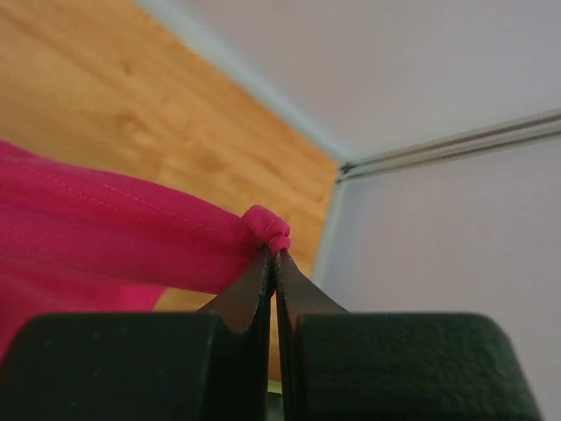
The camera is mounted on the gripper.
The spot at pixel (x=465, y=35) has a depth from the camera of 39 centimeters.
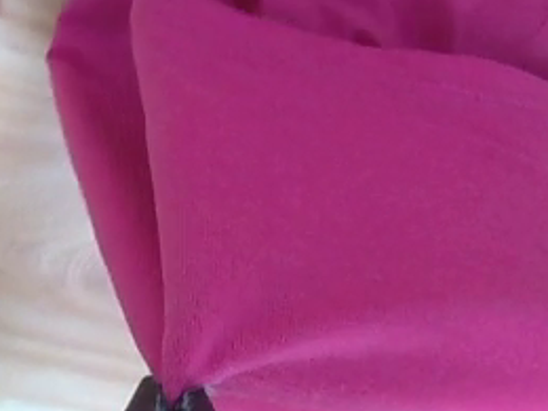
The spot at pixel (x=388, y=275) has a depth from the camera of 17 centimeters.
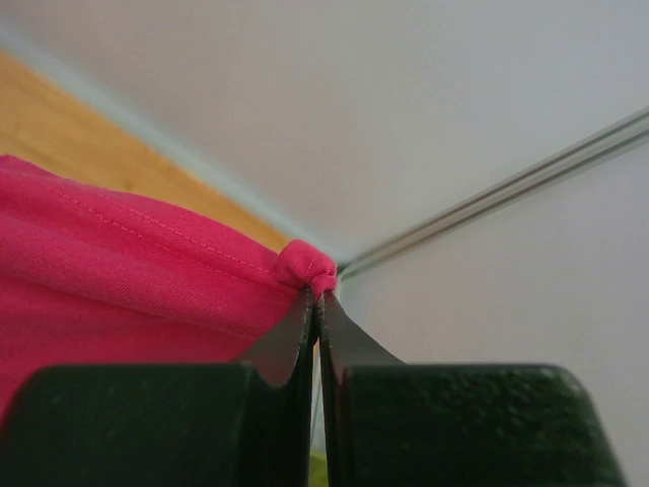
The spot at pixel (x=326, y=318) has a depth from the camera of 11 centimeters.
